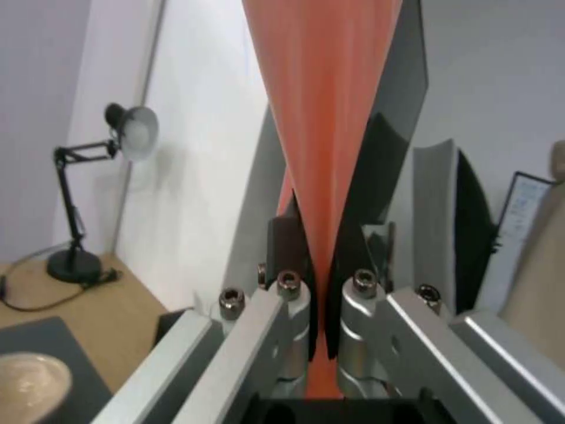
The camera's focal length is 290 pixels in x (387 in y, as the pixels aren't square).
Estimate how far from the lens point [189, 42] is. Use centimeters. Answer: The camera is 92.8 centimeters from point [189, 42].
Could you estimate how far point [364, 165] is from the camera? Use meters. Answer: Roughly 0.900 meters.
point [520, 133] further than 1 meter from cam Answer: yes
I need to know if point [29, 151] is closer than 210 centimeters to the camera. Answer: yes
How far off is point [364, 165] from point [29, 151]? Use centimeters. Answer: 126.8 centimeters
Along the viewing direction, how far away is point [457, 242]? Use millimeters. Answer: About 1371 millimeters.
